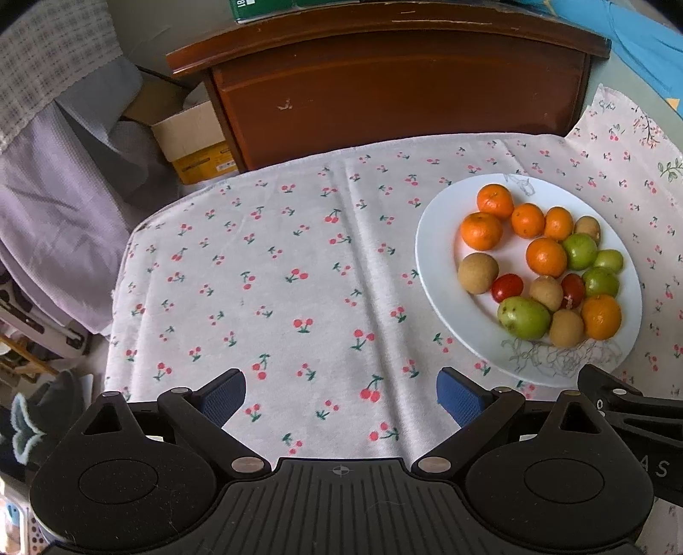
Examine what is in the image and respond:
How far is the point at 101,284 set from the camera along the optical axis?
43.4cm

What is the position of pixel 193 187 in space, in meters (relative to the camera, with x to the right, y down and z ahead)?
(-0.249, -0.180, 0.469)

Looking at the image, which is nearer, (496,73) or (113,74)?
(496,73)

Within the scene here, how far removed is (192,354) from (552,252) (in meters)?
0.27

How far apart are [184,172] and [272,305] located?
361mm

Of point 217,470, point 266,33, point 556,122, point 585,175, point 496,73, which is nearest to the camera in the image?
point 217,470

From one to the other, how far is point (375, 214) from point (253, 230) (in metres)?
0.11

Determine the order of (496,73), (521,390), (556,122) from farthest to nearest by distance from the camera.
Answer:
1. (556,122)
2. (496,73)
3. (521,390)

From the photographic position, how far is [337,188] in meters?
0.29

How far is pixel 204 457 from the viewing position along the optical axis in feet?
0.21

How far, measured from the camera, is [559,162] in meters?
0.29

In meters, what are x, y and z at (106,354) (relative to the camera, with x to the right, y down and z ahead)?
(-0.576, 0.144, 0.613)

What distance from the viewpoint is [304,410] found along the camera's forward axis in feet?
0.62

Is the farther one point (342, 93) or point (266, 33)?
point (342, 93)

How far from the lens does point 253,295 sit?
0.791 ft

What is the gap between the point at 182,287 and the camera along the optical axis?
0.26 meters

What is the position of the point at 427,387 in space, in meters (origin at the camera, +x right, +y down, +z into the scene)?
(0.052, 0.057, 0.187)

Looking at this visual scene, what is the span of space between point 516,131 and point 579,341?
11.27 inches

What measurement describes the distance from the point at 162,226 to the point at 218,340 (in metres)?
0.17

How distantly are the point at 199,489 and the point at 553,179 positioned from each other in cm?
37.9

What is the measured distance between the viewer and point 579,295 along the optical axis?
18.1cm

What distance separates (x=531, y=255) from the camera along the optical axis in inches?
7.85

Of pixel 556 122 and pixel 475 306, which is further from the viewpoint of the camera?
pixel 556 122
